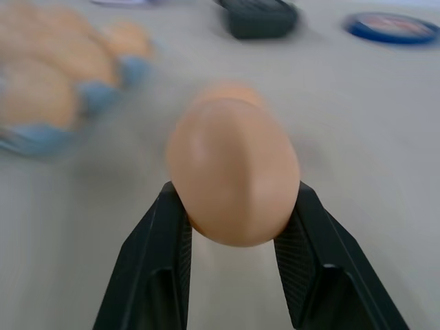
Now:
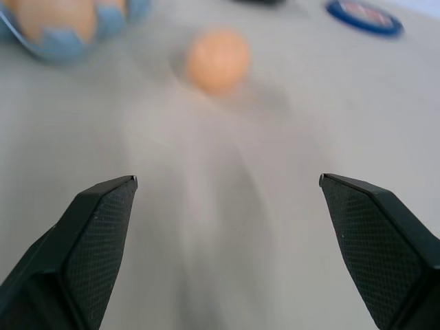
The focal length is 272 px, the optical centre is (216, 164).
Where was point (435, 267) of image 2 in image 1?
on the gripper
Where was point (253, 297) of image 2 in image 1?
out of view
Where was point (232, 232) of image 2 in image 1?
out of view
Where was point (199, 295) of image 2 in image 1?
out of view
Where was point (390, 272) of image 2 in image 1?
on the gripper
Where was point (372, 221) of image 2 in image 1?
on the gripper
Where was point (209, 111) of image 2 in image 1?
hidden
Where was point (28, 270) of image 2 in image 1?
on the gripper
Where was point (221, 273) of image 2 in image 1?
out of view
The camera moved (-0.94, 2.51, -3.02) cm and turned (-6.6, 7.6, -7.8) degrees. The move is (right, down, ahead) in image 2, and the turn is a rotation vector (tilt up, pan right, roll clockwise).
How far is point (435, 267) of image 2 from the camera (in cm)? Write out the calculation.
In image 1: it moves with the camera, so can't triangulate
Estimated depth ~ 5.5 cm
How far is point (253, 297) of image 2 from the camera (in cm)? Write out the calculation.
In image 1: out of view, so can't triangulate
Estimated depth ~ 12.1 cm
